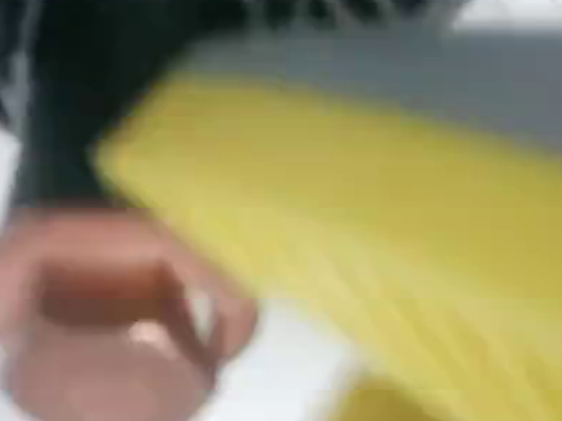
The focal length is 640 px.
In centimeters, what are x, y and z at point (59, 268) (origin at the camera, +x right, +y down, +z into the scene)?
(-2.2, 0.6, 6.5)

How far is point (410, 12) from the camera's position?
74 millimetres

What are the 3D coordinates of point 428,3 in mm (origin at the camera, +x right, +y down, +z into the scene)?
(16, -23, 73)

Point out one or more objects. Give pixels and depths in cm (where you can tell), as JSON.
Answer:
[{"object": "sleeve", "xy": [123, 68], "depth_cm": 7.8}, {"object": "bolt", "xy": [101, 339]}]

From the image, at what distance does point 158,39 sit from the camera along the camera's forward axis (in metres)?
0.081

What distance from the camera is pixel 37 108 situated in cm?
7.9

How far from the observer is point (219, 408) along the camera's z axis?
0.780 ft

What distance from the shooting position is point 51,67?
0.269ft

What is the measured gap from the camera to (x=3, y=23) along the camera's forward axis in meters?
0.081

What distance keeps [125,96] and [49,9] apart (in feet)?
0.071

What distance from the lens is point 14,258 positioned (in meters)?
0.065

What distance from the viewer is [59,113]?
76mm
